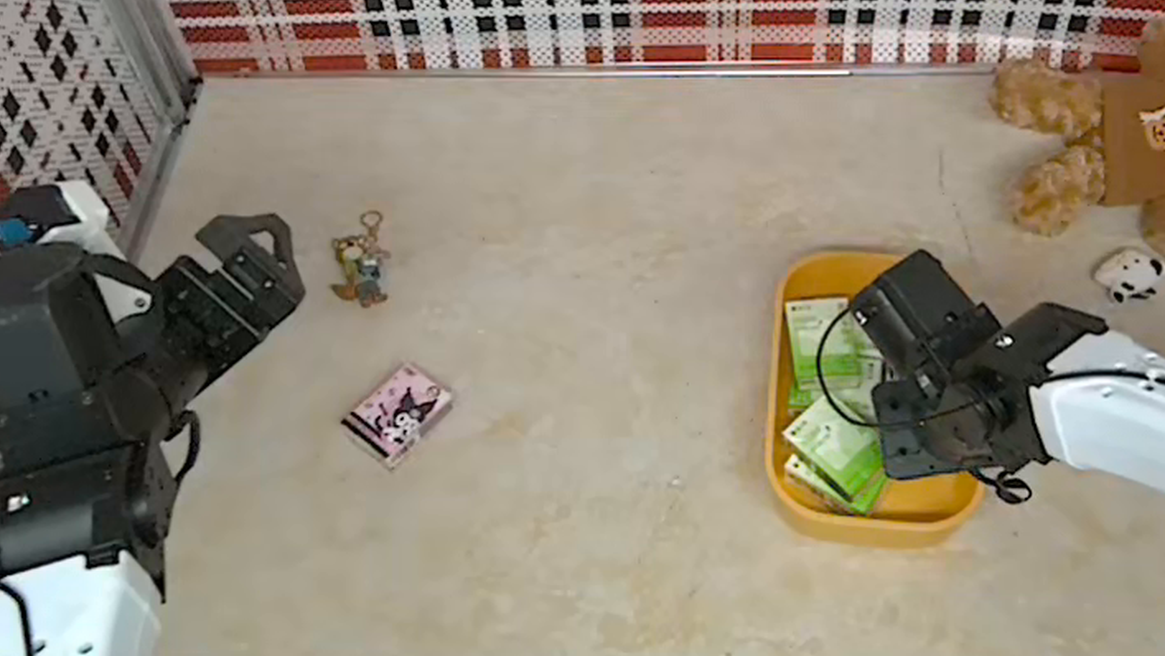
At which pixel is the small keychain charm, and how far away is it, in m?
(363, 276), 1.070 m
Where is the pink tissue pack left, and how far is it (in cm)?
(406, 406), 97.2 cm
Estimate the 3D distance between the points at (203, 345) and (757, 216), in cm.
56.8
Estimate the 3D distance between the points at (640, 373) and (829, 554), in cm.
21.9
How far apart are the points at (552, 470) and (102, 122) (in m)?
0.570
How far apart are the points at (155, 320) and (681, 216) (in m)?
0.547
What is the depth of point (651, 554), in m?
0.922
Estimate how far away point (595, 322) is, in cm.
105.7
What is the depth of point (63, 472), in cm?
53.8
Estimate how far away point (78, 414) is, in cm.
56.0
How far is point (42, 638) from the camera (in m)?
0.481
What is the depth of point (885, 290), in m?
0.738
